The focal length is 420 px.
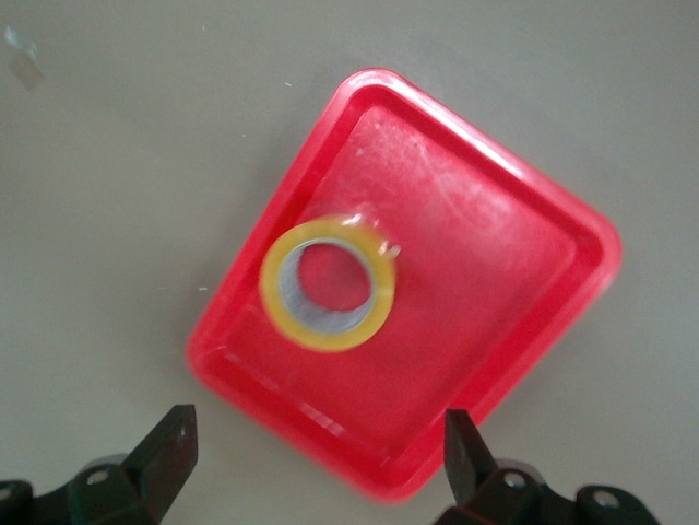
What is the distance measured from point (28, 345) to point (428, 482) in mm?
465

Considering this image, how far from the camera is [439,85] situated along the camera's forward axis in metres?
0.345

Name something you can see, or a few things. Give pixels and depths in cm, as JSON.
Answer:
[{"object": "tray", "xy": [492, 273], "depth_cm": 37.2}]

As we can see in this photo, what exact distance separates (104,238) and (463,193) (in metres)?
0.355

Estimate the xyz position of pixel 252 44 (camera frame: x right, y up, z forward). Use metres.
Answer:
(-0.085, 0.189, 0.361)

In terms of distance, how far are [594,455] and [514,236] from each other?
0.228 metres

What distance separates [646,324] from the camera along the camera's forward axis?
36.3cm

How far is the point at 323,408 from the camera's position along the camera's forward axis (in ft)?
1.414

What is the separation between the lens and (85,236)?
1.409ft

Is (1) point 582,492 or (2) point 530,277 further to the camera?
(2) point 530,277

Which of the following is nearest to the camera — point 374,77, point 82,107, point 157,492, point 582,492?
point 582,492

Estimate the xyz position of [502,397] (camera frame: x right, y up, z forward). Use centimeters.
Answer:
(13.1, -11.6, 36.6)

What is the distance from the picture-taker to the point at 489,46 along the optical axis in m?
0.332

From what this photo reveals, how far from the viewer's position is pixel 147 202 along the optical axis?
0.410 metres

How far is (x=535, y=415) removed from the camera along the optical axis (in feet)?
1.306

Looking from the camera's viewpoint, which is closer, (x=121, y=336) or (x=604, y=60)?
(x=604, y=60)

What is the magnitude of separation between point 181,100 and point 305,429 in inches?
13.10

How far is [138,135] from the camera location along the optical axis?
39.6cm
